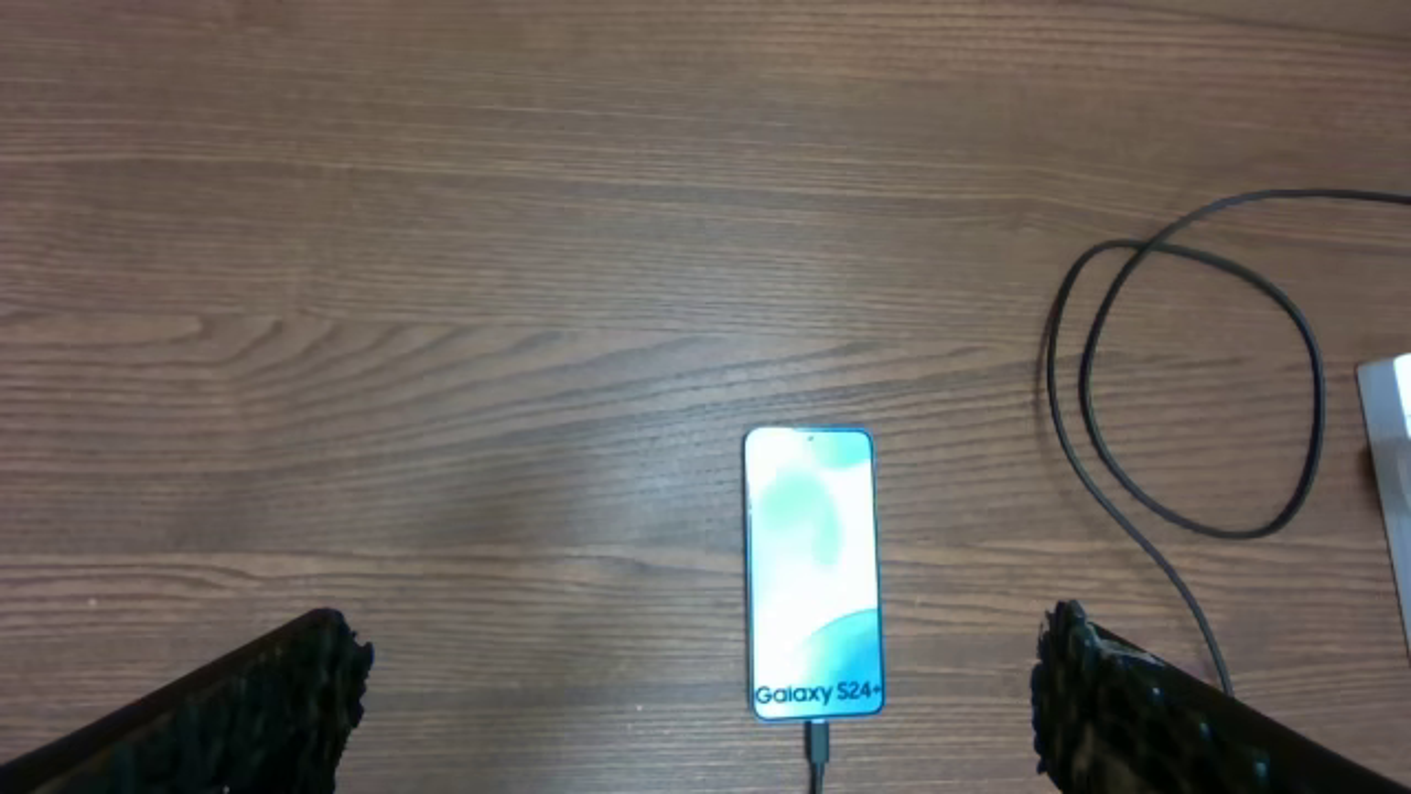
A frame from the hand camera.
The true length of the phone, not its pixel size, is 15.7 cm.
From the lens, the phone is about 40.6 cm away.
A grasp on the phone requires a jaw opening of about 7.4 cm.
